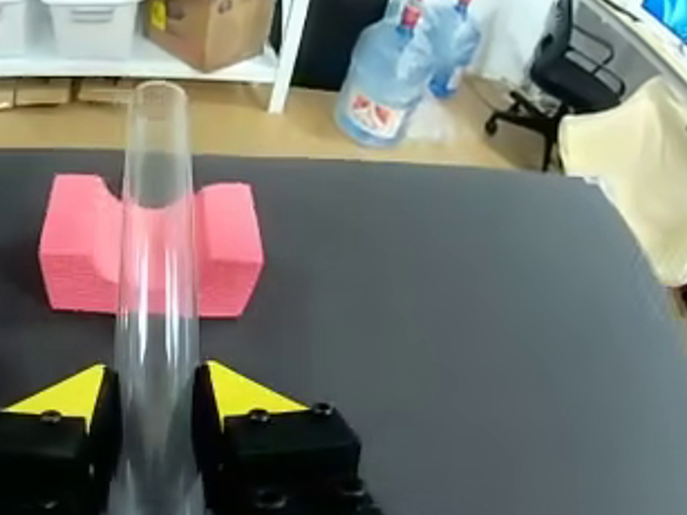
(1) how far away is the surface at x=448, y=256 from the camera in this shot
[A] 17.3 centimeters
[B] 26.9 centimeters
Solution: B
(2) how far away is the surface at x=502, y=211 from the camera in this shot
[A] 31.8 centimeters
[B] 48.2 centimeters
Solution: A
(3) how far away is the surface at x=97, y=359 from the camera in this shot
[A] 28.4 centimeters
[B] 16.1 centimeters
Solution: B
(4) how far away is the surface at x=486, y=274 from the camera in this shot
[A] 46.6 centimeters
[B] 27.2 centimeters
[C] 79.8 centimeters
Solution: B
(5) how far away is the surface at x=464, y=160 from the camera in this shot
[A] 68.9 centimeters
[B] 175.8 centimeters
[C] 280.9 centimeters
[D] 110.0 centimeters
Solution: B
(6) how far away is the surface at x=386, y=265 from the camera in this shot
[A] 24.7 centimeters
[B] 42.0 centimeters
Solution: A
